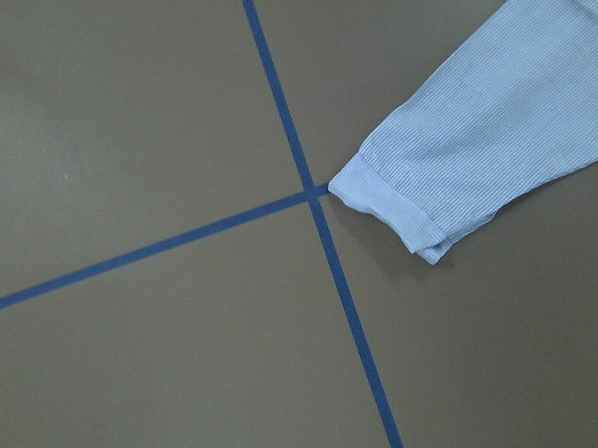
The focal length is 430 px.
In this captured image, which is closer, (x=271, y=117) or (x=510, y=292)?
(x=510, y=292)

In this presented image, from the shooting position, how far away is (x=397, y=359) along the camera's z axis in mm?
376

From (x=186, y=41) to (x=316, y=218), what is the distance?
218mm

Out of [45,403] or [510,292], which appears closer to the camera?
[510,292]

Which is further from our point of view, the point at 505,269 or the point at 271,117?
the point at 271,117

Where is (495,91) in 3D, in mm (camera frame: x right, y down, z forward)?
(177, -122, 391)

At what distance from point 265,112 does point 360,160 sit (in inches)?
3.97

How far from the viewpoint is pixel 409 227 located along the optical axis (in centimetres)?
37.1

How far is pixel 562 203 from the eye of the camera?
0.379 metres

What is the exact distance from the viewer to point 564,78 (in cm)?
38.9

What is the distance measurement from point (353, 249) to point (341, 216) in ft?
0.107

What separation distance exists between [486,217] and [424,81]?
0.137 meters

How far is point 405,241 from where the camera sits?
0.366 metres

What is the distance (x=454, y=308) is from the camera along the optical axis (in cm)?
37.7

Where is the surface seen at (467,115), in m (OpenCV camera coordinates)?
(0.152, -0.101, 0.392)

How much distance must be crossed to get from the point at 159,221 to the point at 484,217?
0.295 m

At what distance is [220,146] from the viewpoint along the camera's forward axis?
1.351 feet

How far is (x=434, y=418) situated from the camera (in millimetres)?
367

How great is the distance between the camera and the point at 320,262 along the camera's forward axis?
392 mm

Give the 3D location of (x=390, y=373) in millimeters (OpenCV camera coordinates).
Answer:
(78, 127, 375)

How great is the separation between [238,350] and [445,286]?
0.191 m
